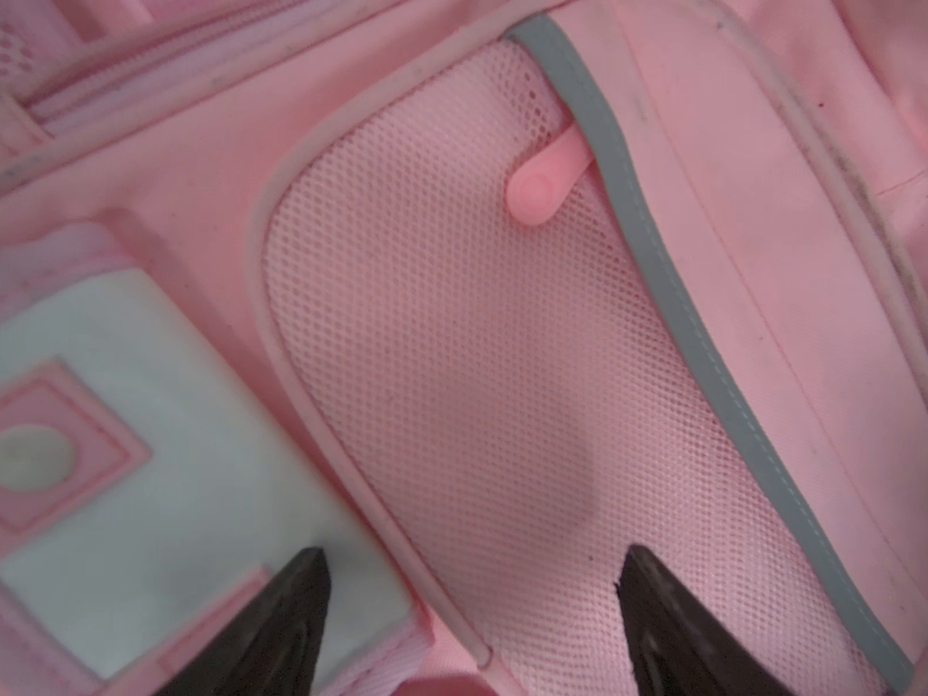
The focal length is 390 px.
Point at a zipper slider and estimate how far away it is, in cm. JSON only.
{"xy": [540, 184], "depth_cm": 10.0}
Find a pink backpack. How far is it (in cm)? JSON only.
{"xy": [474, 296], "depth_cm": 10.3}
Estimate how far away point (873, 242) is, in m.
0.121
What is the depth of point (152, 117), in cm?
8.8
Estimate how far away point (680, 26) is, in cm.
11.1
